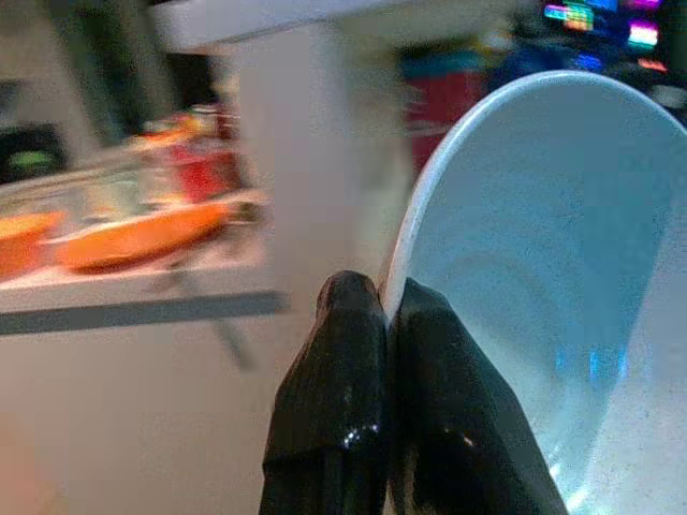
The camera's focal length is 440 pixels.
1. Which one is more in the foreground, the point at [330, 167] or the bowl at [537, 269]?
bowl at [537, 269]
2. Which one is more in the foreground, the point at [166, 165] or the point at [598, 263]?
point at [598, 263]
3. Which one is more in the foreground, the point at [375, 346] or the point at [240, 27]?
point at [375, 346]
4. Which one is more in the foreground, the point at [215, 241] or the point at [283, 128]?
point at [283, 128]
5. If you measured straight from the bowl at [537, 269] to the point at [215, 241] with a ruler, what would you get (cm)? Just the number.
45.2
